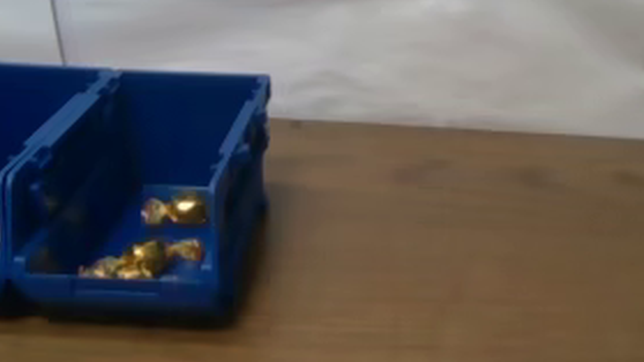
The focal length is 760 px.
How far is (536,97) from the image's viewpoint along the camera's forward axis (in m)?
0.589

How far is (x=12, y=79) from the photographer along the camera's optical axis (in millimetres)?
499

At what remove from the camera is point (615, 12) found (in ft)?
1.808

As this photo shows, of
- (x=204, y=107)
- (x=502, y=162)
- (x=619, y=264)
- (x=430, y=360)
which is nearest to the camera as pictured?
(x=430, y=360)

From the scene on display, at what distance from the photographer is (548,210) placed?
1.614 feet

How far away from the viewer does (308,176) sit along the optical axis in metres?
0.538

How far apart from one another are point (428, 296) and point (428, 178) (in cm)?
14.4

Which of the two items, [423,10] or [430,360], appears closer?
[430,360]

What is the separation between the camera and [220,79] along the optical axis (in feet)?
1.572

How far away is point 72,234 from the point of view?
16.29 inches

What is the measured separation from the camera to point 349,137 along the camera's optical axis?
59.7 centimetres

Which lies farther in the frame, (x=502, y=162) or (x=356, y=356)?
(x=502, y=162)

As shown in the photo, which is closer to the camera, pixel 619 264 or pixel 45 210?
pixel 45 210

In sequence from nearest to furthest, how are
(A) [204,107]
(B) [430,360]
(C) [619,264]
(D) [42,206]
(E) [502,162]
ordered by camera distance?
(B) [430,360] → (D) [42,206] → (C) [619,264] → (A) [204,107] → (E) [502,162]

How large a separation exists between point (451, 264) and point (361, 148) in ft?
0.542

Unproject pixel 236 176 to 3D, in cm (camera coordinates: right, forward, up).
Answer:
(-4.2, 39.6, 0.2)

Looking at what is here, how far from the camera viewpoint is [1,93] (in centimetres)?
50.2

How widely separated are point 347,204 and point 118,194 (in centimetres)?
14.2

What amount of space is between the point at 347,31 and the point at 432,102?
8.8 cm

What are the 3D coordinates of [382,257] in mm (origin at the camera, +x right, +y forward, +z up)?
(37, 446, -45)

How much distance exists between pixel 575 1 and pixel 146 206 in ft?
1.113

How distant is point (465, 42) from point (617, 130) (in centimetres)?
14.5

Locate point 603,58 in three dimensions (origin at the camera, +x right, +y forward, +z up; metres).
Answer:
(0.218, 0.567, 0.095)
